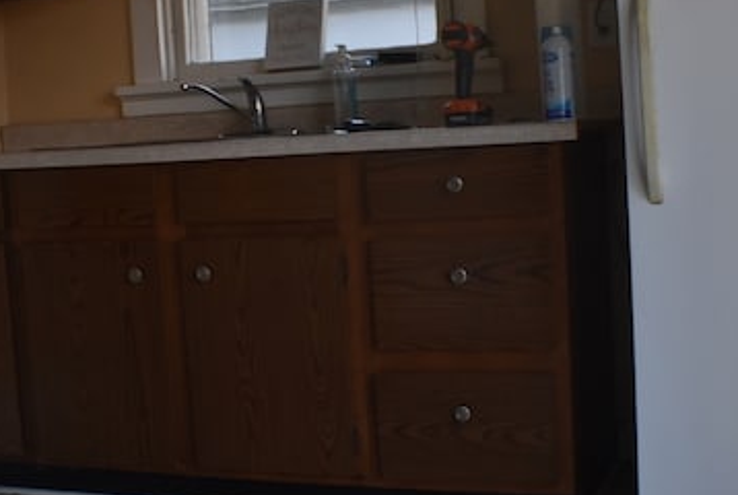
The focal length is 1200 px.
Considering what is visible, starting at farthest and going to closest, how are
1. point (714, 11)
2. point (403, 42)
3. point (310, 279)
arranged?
point (403, 42)
point (310, 279)
point (714, 11)

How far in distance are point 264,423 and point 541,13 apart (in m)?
1.06

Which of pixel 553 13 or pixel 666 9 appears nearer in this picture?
pixel 666 9

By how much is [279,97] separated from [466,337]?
98 cm

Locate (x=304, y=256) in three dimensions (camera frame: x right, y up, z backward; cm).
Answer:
(-14, -2, -251)

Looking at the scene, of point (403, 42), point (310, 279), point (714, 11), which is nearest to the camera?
point (714, 11)

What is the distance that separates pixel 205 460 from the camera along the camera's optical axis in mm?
2658

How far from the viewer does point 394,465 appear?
8.15 ft

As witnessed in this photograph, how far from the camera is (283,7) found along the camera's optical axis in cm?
311

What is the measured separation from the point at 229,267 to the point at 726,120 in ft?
3.55

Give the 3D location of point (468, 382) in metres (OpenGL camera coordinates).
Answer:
(0.20, -0.27, -2.40)

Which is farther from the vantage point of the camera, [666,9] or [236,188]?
[236,188]

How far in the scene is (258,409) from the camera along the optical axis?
8.49 ft

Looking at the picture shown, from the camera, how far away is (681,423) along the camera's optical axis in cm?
213

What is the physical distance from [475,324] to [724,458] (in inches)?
21.4

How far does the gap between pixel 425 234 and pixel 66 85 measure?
4.60ft

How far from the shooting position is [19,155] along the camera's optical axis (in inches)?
108

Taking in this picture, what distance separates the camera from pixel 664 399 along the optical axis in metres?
2.14

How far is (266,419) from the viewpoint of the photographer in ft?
8.47

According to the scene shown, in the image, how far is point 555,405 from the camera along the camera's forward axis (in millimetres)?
2346

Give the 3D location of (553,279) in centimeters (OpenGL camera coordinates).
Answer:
(36, -6, -232)

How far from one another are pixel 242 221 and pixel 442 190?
0.45 metres

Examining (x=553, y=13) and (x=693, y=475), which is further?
(x=553, y=13)
